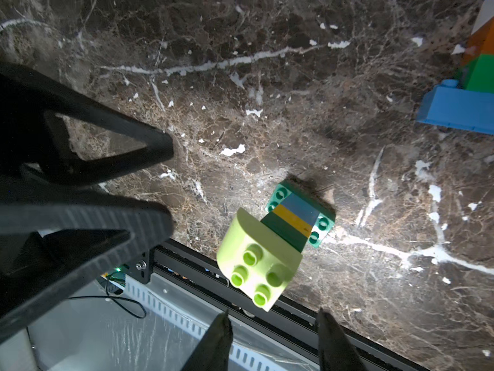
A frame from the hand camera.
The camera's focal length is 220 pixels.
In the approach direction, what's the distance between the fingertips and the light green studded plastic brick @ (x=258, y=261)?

About 1.0 inches along the axis.

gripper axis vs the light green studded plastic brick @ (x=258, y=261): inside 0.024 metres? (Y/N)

Y

